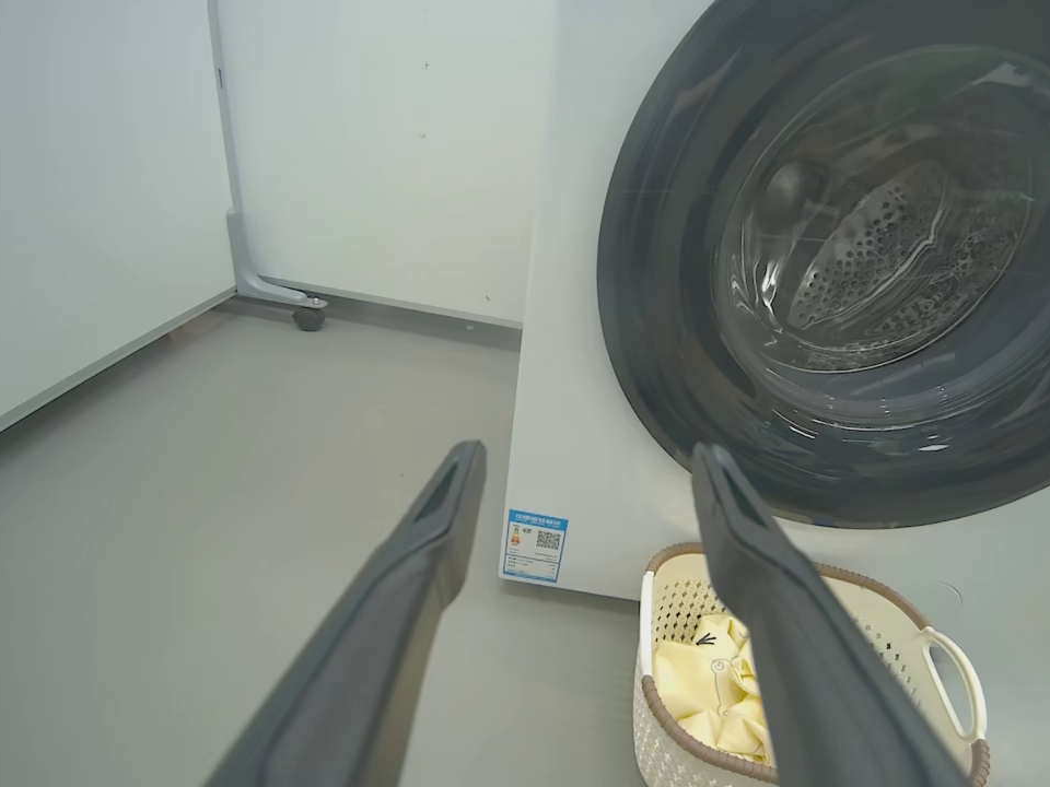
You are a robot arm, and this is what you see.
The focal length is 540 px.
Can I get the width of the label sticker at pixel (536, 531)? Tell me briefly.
Around 63 millimetres across.
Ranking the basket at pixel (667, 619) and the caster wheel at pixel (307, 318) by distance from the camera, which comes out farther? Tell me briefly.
Looks like the caster wheel.
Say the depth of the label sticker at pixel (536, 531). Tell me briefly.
594 millimetres, roughly.
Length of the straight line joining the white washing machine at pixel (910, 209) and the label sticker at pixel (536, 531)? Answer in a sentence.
The distance is about 475 millimetres.
